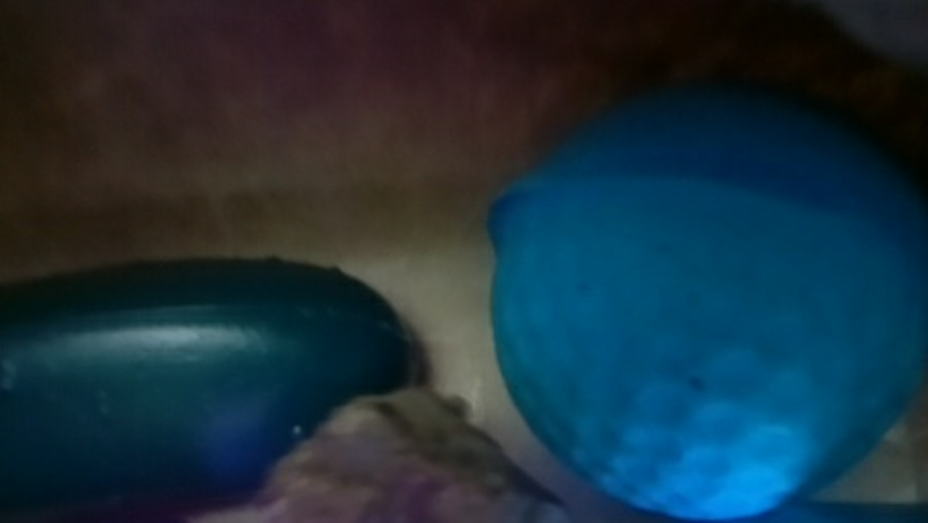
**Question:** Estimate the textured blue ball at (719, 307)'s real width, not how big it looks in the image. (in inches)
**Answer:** 1.4 inches

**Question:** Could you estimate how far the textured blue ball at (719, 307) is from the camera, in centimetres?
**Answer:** 5.1 centimetres

